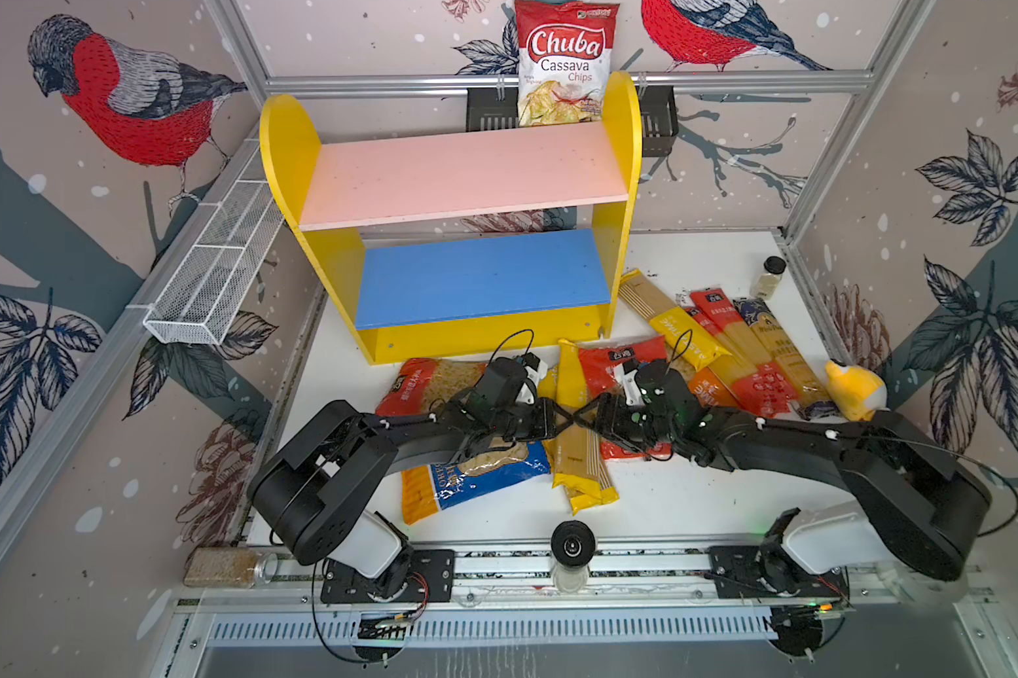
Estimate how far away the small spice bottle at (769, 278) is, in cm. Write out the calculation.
Edges: (757, 299), (781, 257)
Actual size ≈ 10.5 cm
Size in pixels = √((781 − 757)² + (299 − 257)²) = 48 px
Focal length ≈ 480 px
Distance from the camera = focal length × actual size / size in pixels = 480 × 10.5 / 48 = 105.0 cm
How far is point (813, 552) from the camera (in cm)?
60.0
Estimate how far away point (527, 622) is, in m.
0.710
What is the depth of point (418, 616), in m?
0.709
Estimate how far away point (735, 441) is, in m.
0.603
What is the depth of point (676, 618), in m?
0.710
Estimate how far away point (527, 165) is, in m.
0.772
